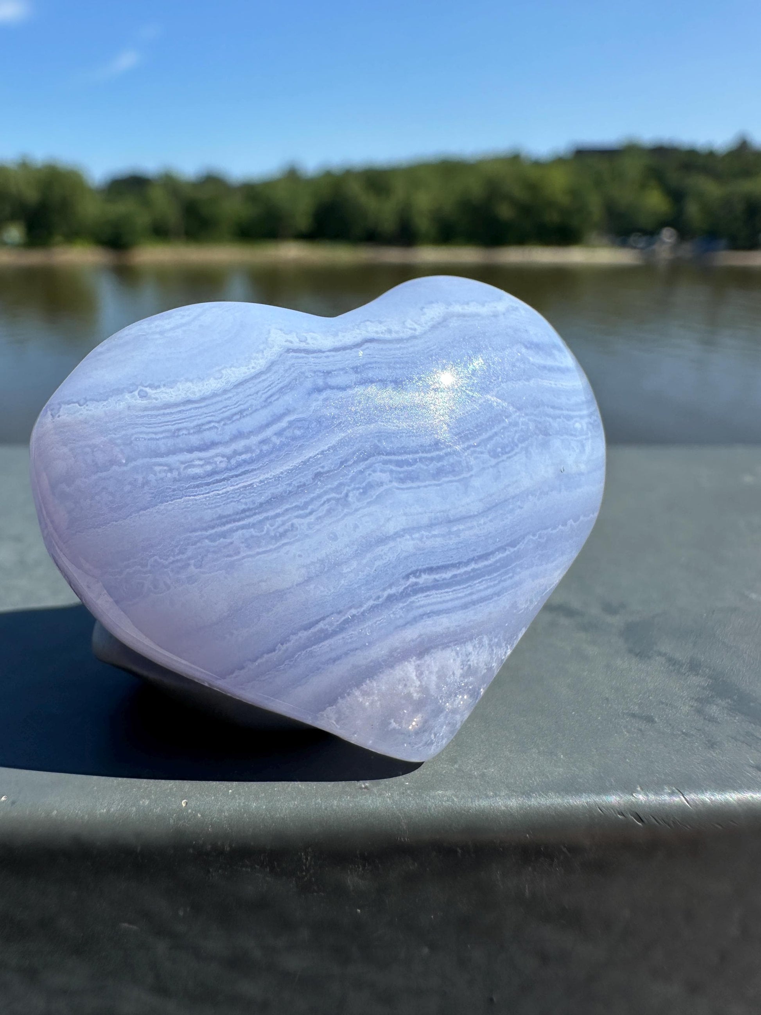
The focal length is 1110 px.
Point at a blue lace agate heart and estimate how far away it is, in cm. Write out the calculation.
Pixel: (328, 500)
Edges: (36, 500), (600, 496)
Span in the image = √((600 - 36)² + (500 - 496)²) = 564 px
True span ≈ 6.0 cm
Depth = focal length × true span / span in the image = 1110 × 6.0 / 564 = 11.8 cm
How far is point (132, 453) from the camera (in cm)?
11.5
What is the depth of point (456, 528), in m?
0.119
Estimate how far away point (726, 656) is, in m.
0.147
